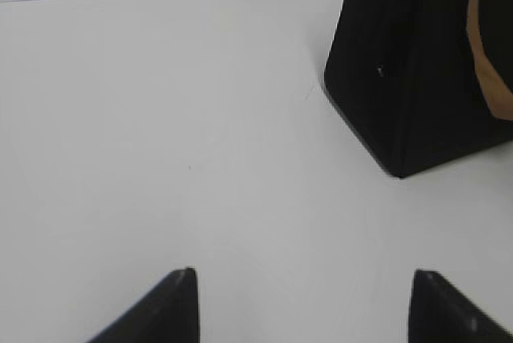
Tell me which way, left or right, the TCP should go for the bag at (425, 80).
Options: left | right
right
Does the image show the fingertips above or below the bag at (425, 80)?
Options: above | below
below
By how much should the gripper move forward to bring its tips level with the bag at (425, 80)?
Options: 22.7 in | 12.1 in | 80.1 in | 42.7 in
12.1 in
